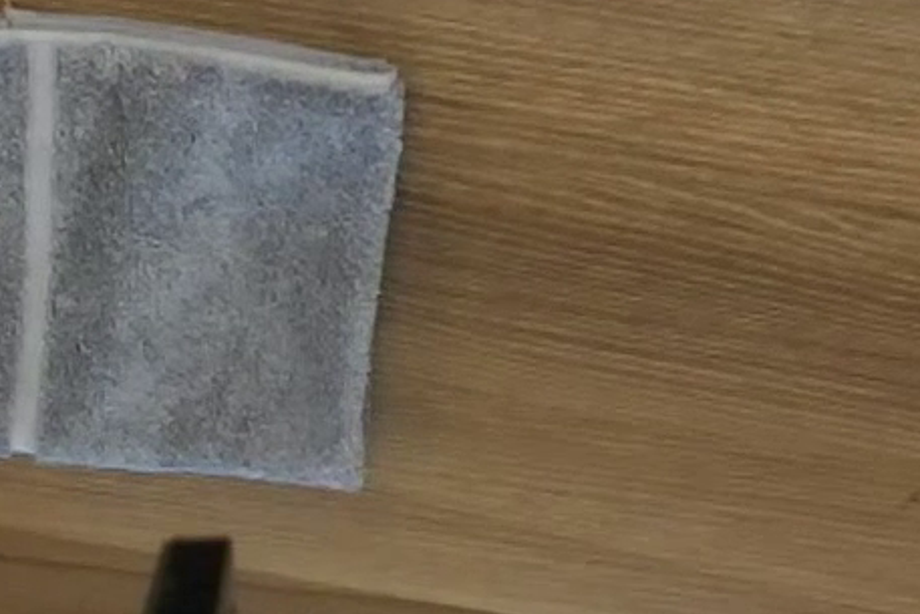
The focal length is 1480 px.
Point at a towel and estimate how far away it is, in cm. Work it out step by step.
Position in the image: (200, 252)
Edges: (126, 470), (165, 24)
Apparent size = √((165 - 126)² + (470 - 24)²) = 448 px
True size ≈ 16.1 cm
Distance from the camera = focal length · true size / apparent size = 1480 · 16.1 / 448 = 53.2 cm
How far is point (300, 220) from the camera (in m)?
0.523
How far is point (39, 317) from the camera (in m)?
0.528
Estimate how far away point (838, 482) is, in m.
0.586
